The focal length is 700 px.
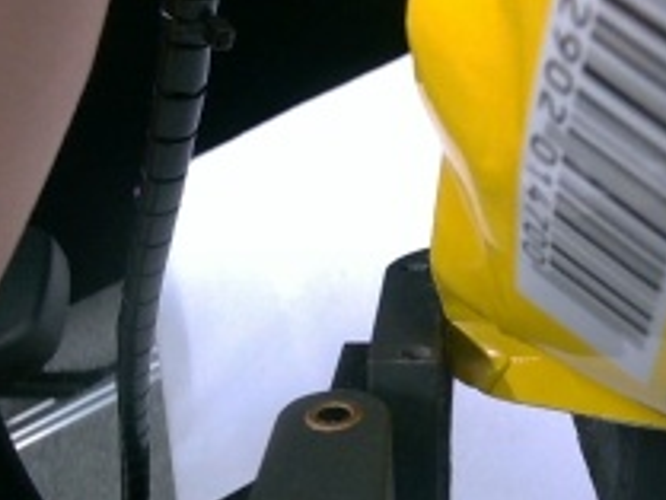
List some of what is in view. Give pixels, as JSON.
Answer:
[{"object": "barcode", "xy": [648, 132]}]

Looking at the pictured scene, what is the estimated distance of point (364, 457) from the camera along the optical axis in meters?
0.066

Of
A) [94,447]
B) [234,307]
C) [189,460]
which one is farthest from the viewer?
[94,447]

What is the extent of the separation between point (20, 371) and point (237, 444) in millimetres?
83

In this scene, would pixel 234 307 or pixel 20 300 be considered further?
pixel 234 307

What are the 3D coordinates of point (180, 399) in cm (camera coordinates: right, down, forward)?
(-6.1, 6.2, 29.9)

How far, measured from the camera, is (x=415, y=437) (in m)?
0.079

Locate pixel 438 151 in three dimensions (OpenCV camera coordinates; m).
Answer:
(0.053, -0.049, 0.340)

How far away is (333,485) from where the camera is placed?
0.205 ft

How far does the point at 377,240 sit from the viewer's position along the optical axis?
12.39 inches

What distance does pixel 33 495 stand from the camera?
36.6 cm

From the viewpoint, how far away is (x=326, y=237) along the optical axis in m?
0.330

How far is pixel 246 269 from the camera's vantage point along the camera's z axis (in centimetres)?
33.8

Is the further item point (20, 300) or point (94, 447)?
point (94, 447)

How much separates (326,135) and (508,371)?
1.039 ft

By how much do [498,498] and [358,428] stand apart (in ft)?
0.528

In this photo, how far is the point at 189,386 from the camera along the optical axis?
30.2 centimetres
